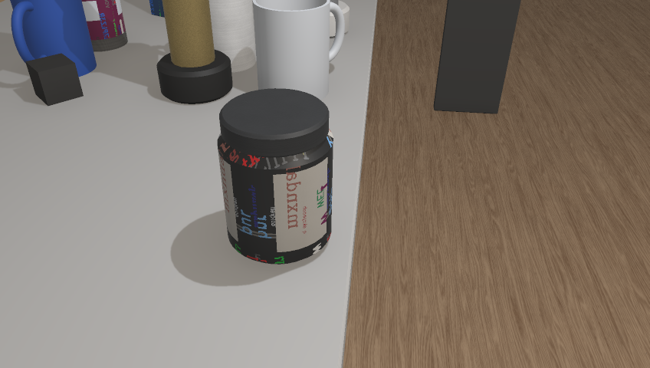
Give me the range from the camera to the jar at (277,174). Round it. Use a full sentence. The camera sees the jar at (277,174) at a depth of 13 inches.
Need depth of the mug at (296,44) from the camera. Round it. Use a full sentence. The camera is separated from the mug at (296,44) by 21 inches.
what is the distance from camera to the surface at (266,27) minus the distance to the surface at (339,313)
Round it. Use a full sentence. The camera's distance to the surface at (266,27) is greater than its distance to the surface at (339,313) by 8 inches.
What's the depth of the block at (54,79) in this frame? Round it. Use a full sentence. The camera is separated from the block at (54,79) by 22 inches.
